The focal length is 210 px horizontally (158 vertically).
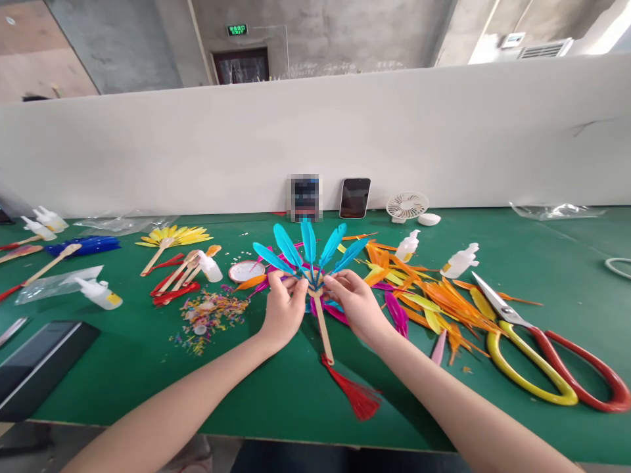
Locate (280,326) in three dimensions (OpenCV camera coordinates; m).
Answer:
(-0.044, 0.150, 0.258)

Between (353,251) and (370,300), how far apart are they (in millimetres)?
99

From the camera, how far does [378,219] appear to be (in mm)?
670

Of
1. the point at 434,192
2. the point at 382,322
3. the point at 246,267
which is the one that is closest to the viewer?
the point at 382,322

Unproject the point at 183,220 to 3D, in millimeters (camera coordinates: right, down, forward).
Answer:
(-425, -67, 621)

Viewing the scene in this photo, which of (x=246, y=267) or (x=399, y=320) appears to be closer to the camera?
(x=399, y=320)

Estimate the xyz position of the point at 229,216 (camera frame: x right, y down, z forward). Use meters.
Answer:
(-0.284, -0.087, 0.660)

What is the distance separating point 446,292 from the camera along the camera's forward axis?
1.322 ft

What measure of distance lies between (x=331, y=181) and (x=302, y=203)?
0.471 feet

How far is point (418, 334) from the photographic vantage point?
0.333 metres

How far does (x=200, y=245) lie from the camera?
0.512 m

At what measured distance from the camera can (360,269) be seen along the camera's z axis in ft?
1.491

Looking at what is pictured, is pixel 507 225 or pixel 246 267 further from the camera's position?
pixel 507 225

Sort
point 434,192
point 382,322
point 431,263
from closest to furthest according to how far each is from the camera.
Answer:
point 382,322 → point 431,263 → point 434,192

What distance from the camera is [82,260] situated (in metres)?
0.440

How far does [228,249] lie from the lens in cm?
50.4

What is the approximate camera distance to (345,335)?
326mm

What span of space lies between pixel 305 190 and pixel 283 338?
479 millimetres

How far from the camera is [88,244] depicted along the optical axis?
1.595ft

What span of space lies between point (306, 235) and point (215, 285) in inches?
9.03

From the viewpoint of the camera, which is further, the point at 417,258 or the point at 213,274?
the point at 417,258

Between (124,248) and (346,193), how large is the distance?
44.89 inches

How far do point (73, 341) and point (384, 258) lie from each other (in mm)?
575
